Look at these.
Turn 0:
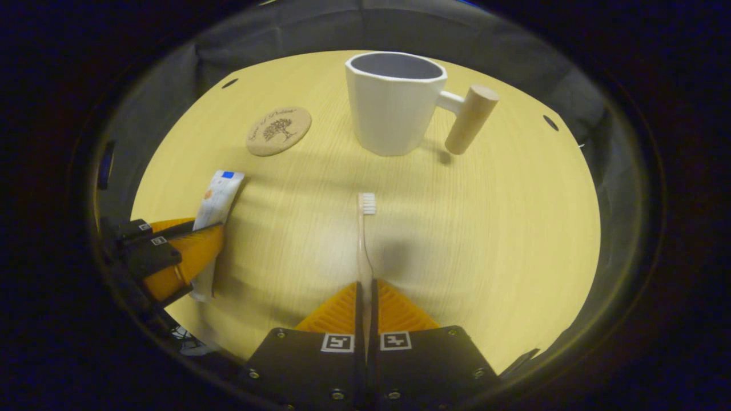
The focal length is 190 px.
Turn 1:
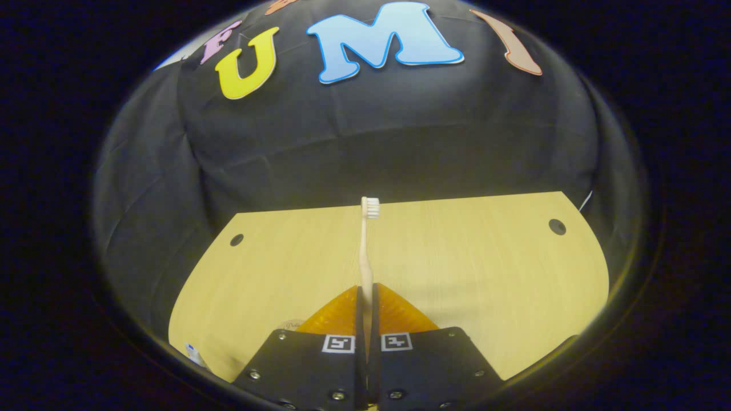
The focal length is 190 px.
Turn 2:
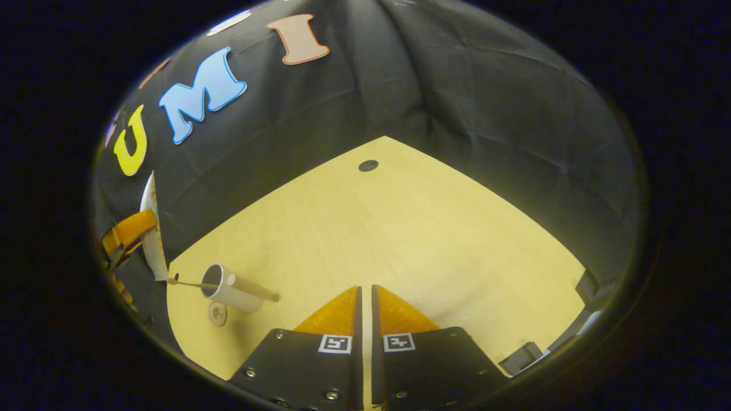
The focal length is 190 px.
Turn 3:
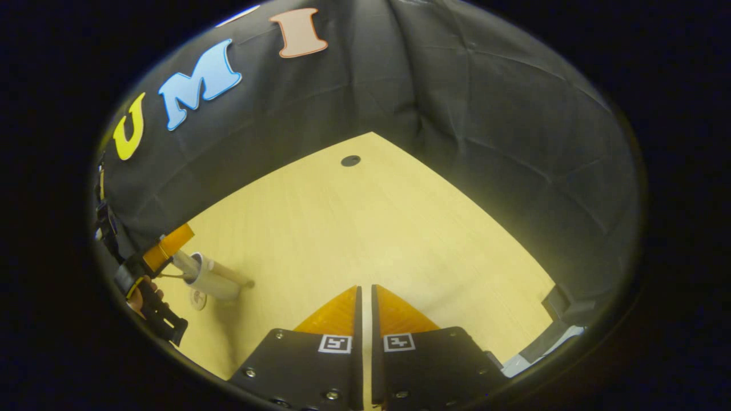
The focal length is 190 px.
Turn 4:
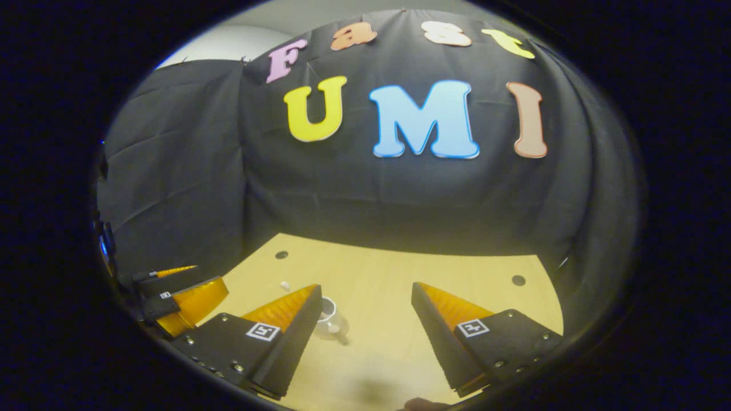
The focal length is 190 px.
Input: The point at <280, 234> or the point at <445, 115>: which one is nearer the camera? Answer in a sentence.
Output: The closer one is the point at <445, 115>.
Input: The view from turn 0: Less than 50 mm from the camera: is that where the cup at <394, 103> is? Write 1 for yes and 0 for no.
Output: 0
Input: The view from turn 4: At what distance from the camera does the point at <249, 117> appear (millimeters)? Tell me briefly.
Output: 679 mm, roughly.
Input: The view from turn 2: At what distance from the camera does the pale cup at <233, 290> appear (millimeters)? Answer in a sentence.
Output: I'd say 201 mm.
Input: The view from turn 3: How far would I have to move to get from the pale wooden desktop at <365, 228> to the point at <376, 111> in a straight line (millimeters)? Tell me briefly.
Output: Somewhere around 500 mm.
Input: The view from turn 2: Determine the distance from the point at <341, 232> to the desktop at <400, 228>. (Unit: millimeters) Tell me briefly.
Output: Around 107 mm, point to point.
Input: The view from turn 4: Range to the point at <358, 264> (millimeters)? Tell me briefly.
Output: About 619 mm.
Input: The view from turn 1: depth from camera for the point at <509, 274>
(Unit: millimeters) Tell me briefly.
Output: Approximately 214 mm.
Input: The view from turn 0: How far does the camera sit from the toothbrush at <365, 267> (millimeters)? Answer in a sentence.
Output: It's 149 mm away.
